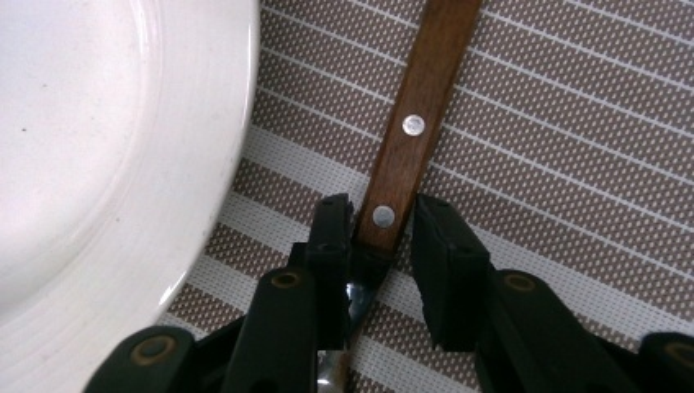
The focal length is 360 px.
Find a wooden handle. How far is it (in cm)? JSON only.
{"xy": [449, 17], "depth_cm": 9.3}
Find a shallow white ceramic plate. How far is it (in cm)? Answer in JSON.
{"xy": [128, 72], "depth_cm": 11.8}
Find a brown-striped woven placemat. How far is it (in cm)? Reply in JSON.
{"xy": [562, 167], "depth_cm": 11.1}
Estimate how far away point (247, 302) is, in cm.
11.9
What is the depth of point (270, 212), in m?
0.12
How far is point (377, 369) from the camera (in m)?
0.11
